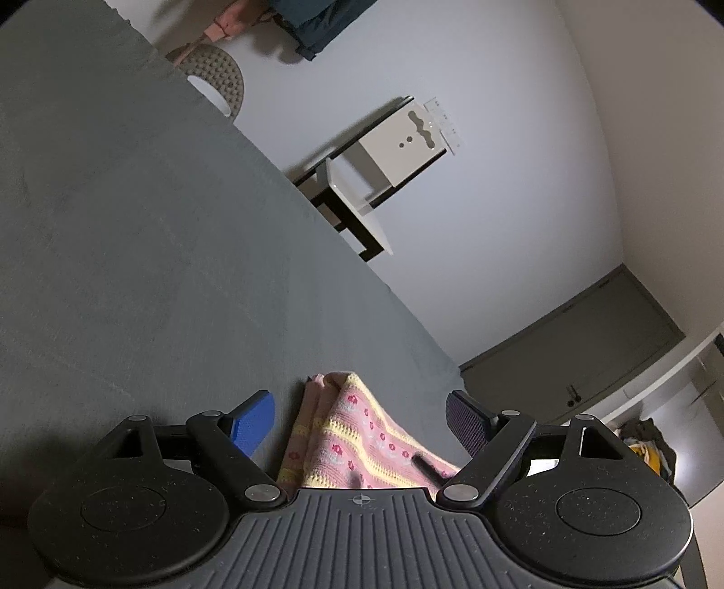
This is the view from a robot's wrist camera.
Tell me if the white chair seen at column 388, row 153 is nearer to the camera than 0.7 m. (Y/N)
=> N.
4 m — is the closed door seen at column 588, row 344 closer than that to the camera? (Y/N)
=> Y.
Could you tell me how far apart the grey perforated stool seen at column 217, row 73 and the grey table cover seen at column 135, row 249 really are? Roughly is fine.
=> About 1.45 m.
Which one is less deep in the scene, the grey perforated stool seen at column 217, row 73 or the grey table cover seen at column 135, row 249?
=> The grey table cover.
Please estimate how far the spot at column 181, row 330 lies from the white chair seen at column 388, row 153. Roughly is fine.
=> About 1.53 m.
From the camera, how far is the spot at column 181, row 330? Roughly is fine.
=> About 0.19 m.
